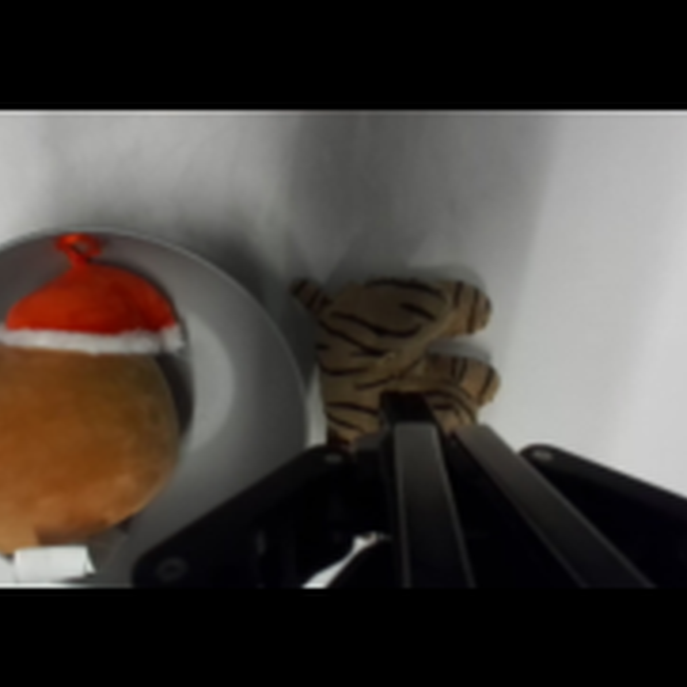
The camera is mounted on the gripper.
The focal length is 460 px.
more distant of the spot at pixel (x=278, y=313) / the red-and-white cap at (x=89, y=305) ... the spot at pixel (x=278, y=313)
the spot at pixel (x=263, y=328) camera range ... 21.7 centimetres
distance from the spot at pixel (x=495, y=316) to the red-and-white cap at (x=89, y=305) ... 21.2 centimetres
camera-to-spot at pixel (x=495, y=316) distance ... 27.0 centimetres
